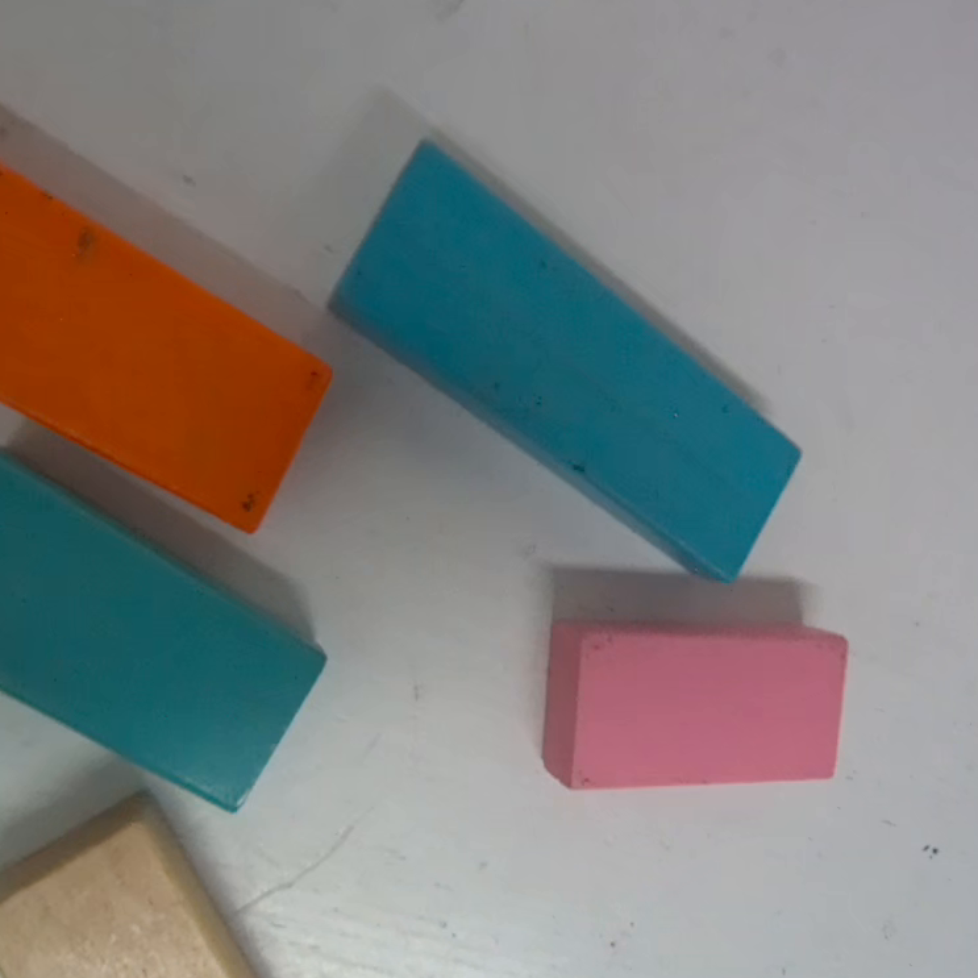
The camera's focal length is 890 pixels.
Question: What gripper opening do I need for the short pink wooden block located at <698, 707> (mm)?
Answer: roughly 31 mm

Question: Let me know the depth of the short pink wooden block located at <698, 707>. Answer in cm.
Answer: roughly 17 cm

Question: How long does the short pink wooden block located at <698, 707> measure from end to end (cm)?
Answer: roughly 6 cm

